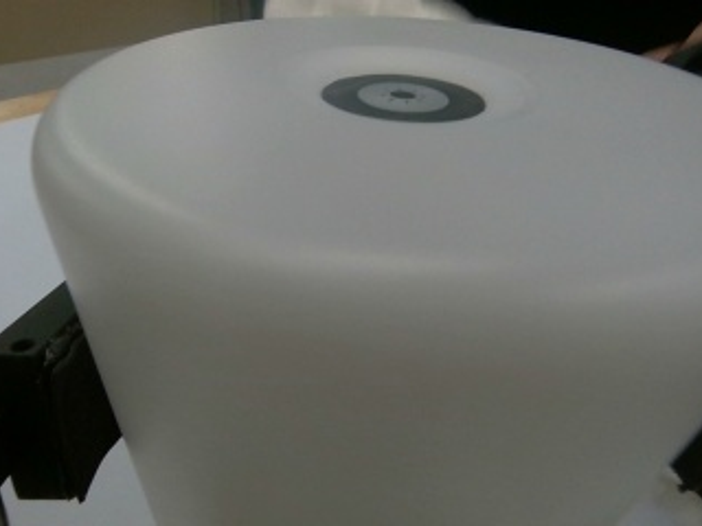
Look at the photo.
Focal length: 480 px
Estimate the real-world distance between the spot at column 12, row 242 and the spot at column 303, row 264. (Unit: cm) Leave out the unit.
24.8

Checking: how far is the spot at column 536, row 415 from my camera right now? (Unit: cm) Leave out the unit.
5.2

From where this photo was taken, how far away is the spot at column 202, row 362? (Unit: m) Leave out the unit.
0.054

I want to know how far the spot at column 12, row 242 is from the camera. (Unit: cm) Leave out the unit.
23.1

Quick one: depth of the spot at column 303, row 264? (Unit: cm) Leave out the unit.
5.1

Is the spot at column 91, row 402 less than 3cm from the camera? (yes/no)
no

